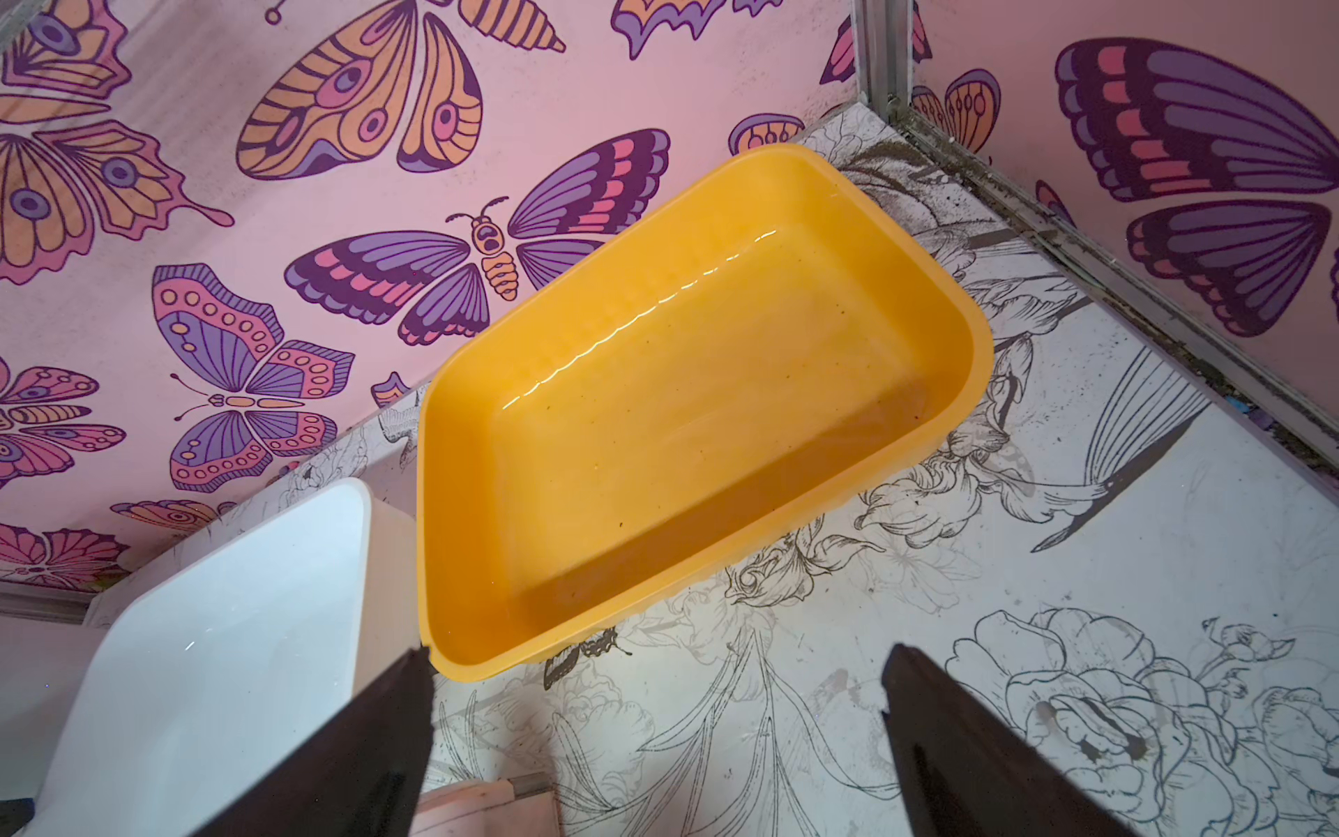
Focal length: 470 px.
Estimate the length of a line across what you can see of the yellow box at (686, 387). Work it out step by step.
True span ≈ 35.1 cm
Edges: (418, 535), (928, 254)
Span in pixels = √((928 - 418)² + (535 - 254)²) = 582 px
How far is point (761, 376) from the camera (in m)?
0.340
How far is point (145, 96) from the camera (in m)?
0.330
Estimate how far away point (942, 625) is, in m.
0.237
